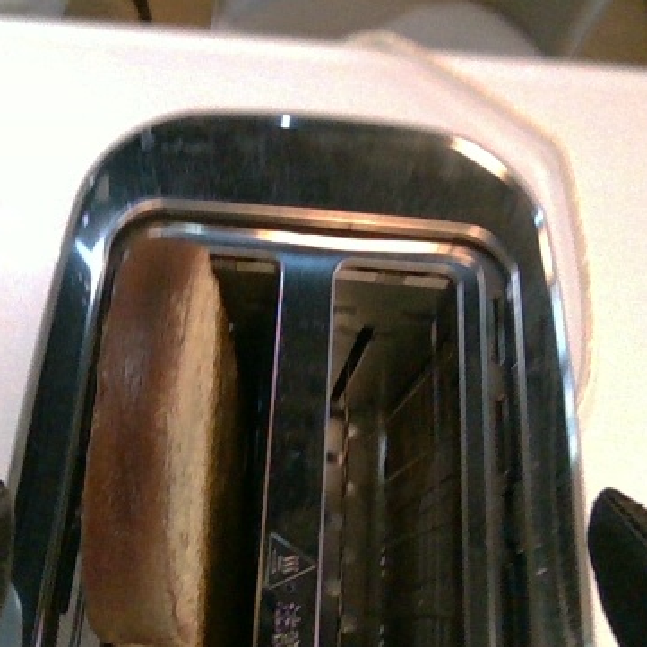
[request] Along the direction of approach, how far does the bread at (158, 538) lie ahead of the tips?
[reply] Approx. 3.1 centimeters.
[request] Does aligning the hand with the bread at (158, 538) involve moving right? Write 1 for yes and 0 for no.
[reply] 0
